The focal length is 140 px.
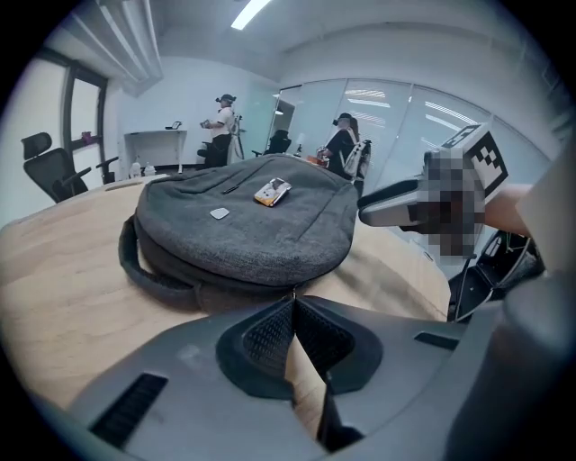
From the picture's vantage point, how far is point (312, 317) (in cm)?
8.0

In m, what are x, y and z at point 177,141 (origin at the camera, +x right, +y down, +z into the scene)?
(-2.232, -1.763, 1.946)

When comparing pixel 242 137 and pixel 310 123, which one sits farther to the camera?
pixel 242 137

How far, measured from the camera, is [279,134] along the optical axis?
205.1 cm

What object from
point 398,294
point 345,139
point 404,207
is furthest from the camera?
point 345,139

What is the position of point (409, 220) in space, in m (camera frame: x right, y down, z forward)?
(0.127, -0.011, 0.119)

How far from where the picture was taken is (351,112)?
62.50 inches

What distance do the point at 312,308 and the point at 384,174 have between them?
2.083 metres

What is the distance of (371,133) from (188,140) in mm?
3342

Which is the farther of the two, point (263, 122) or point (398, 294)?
point (263, 122)

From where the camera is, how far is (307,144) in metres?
2.313

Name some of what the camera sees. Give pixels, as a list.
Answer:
- bag (242,225)

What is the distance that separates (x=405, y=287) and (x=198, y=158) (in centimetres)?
363.3

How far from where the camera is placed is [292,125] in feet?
8.129

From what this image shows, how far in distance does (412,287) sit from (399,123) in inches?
83.69

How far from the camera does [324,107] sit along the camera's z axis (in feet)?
6.129

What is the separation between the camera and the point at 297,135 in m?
2.436

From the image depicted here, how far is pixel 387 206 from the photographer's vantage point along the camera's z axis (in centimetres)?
13.3
